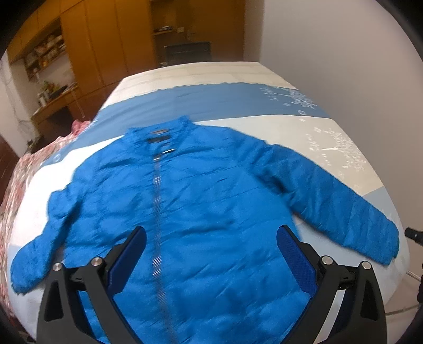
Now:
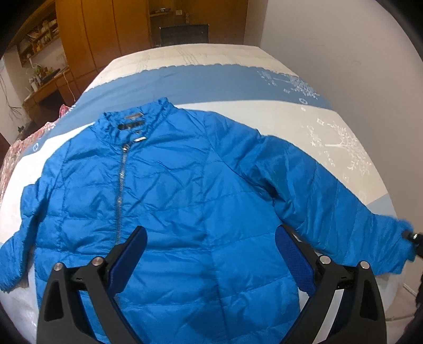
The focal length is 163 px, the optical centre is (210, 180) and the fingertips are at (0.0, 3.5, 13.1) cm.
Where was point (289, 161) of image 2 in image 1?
[291, 163]
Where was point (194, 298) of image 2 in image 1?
[227, 269]
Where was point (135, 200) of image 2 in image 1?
[171, 198]
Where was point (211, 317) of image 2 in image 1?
[241, 285]
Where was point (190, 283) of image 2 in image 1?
[223, 257]
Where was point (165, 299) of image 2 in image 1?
[203, 273]
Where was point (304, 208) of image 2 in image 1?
[306, 197]
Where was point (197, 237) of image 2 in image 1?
[226, 222]
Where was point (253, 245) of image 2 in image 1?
[270, 226]
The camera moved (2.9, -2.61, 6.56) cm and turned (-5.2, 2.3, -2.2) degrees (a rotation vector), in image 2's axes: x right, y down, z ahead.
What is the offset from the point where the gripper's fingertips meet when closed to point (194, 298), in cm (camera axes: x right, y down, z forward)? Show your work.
Same point in image 1: (227, 269)
Lens distortion: too large to triangulate
Depth by eye ~ 14.8 cm
Right of the camera ~ -1.8 cm
Down from the camera ~ 13.3 cm
Offset = (right, down, depth) - fingertips = (-1.8, 13.3, 14.8) - (0.0, 3.5, 13.1) = (-1.8, 9.8, 1.7) cm
Is that point where the fingertips would close? no
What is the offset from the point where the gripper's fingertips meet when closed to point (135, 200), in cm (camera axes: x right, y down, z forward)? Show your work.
Same point in image 1: (171, 198)
Lens distortion: too large to triangulate
Depth by eye ~ 22.0 cm
Right of the camera ~ -10.9 cm
Down from the camera ~ 2.8 cm
Offset = (right, down, depth) - fingertips = (-10.9, 2.8, 22.0) - (0.0, 3.5, 13.1) = (-10.9, -0.7, 8.9) cm
Is that point where the fingertips would close? no
